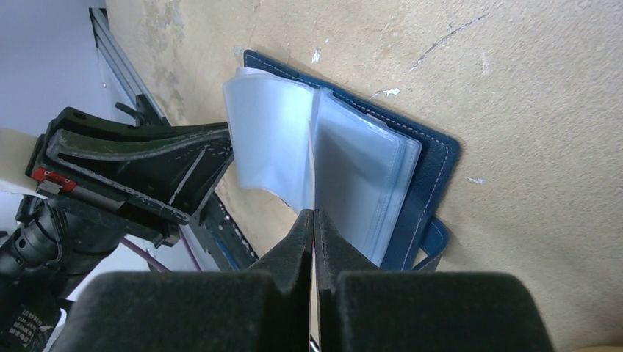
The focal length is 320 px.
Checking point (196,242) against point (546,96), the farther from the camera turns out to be point (196,242).
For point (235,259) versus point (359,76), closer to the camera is point (359,76).
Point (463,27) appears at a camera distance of 11.9 cm.
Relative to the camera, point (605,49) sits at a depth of 9.3 cm.
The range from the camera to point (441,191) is 14.5 cm.
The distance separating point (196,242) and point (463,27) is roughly 44.5 cm.
